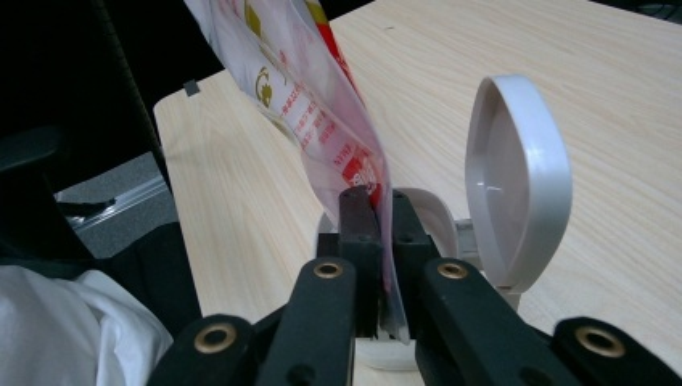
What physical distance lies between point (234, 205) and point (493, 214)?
0.28m

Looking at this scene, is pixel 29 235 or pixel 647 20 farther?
pixel 29 235

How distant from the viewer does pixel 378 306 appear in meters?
0.08

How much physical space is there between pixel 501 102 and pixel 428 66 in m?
0.33

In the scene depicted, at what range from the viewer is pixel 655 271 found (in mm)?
240

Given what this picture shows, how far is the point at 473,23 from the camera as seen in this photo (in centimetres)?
49.7

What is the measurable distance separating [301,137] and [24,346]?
29.0cm

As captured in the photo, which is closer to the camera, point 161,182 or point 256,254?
point 256,254

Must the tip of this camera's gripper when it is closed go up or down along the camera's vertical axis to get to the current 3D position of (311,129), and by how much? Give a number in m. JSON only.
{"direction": "up", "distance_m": 0.034}

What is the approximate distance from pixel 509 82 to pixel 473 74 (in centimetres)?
32.9

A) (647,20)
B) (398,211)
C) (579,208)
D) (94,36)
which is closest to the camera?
(398,211)

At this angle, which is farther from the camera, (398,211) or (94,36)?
(94,36)

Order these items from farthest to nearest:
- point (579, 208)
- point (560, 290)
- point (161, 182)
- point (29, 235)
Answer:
1. point (161, 182)
2. point (29, 235)
3. point (579, 208)
4. point (560, 290)

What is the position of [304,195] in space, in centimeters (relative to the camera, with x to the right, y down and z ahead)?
(-3.6, 0.3, 35.5)

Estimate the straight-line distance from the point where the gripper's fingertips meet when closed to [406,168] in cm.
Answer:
24.5

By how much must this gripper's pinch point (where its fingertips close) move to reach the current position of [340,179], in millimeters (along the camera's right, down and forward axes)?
(-9, -12, 34)

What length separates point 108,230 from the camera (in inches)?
49.74

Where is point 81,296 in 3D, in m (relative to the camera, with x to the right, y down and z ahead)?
(-0.257, 0.103, 0.344)

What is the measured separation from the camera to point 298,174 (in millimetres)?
376

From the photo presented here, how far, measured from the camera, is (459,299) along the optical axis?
0.06 metres

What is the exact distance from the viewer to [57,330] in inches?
11.93

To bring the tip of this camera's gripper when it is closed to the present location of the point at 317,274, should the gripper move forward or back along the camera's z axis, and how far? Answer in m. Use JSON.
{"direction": "back", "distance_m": 0.042}

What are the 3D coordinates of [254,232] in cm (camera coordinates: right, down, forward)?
(-8.3, 3.9, 33.8)

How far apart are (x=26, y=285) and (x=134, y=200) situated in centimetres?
113.3

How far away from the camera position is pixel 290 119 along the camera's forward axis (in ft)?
0.53

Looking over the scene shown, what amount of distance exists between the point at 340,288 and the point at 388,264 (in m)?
0.02

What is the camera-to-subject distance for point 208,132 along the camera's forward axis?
46.6cm
